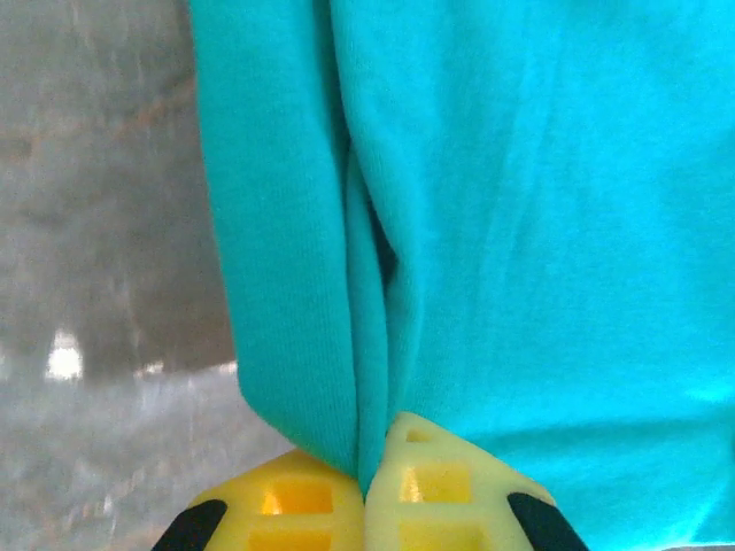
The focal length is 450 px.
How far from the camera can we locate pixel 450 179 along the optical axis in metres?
0.10

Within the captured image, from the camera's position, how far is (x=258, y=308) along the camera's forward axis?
0.236 ft

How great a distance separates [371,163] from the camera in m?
0.09

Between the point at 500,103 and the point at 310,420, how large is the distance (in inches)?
2.95

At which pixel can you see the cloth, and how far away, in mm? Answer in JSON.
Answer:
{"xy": [482, 207], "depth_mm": 102}

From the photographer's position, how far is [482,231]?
0.10 metres

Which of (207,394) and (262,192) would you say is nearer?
(262,192)

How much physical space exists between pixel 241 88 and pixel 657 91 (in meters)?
0.10

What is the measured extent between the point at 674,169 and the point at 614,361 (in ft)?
0.17

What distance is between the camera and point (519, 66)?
0.10 metres

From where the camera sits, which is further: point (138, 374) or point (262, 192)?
point (138, 374)

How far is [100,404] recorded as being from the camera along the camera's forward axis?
0.10 m

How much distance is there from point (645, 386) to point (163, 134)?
5.35 inches

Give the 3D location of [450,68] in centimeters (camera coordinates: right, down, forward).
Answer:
(1.8, -4.3, 9.2)

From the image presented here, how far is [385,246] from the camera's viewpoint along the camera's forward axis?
9.3cm

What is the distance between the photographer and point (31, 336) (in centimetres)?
9.3

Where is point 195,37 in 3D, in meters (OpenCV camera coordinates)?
(-0.029, -0.041, 0.077)

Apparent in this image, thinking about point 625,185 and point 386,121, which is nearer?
point 386,121
